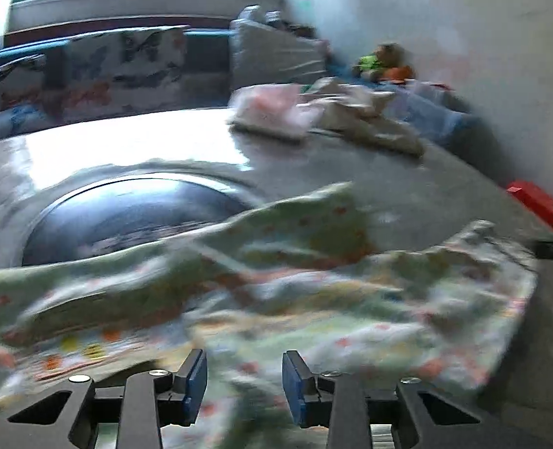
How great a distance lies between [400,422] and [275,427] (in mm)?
106

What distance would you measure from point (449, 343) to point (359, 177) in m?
0.27

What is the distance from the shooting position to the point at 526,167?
140.8 cm

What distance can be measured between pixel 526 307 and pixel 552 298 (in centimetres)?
7.0

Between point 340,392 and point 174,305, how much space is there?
0.565 ft

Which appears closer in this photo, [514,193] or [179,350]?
[179,350]

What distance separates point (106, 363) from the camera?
7.15 inches

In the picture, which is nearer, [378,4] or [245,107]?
[245,107]

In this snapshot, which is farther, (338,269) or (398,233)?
(398,233)

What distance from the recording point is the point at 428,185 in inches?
19.75

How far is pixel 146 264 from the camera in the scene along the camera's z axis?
0.26 meters

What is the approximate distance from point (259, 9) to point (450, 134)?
135.1cm

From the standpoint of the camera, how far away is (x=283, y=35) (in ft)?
6.35

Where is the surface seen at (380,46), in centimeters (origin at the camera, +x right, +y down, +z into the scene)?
(62.1, -105.9, 190.0)

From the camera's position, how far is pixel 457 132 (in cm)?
153.9

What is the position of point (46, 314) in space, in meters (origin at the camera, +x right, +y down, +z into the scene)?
(-0.150, 0.055, 0.197)

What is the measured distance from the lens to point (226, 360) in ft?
0.65

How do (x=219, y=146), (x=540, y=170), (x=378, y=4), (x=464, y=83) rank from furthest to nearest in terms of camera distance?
1. (x=378, y=4)
2. (x=464, y=83)
3. (x=540, y=170)
4. (x=219, y=146)

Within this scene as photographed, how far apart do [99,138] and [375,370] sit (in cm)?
45.8

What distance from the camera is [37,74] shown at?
1.32 metres

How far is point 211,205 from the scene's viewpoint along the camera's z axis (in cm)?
35.7

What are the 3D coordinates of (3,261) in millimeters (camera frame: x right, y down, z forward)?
(-229, 24, 242)

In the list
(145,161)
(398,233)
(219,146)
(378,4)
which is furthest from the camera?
(378,4)
